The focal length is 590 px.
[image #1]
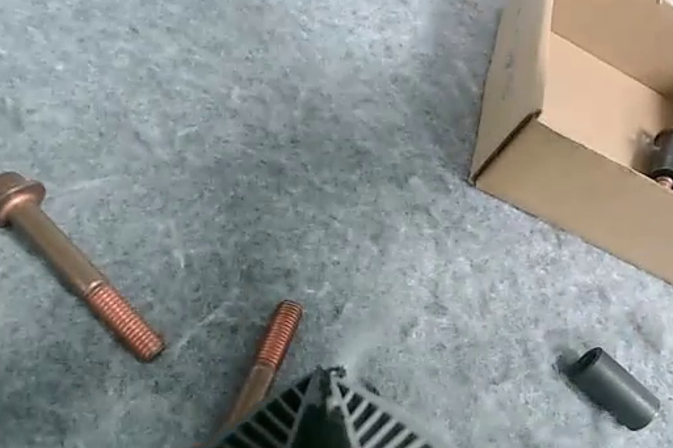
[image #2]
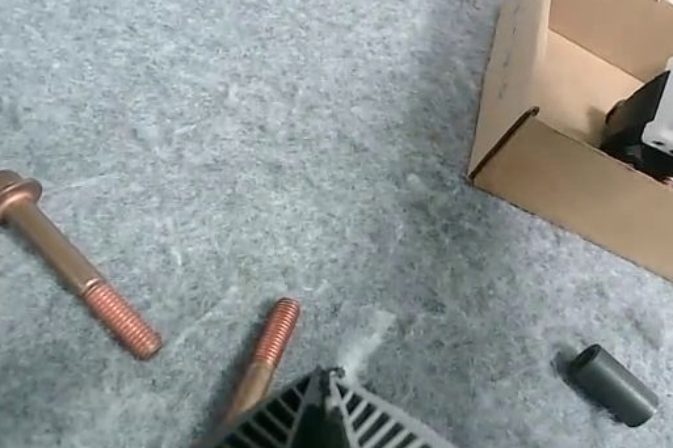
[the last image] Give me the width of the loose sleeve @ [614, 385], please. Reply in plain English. It's about 0.019m across.
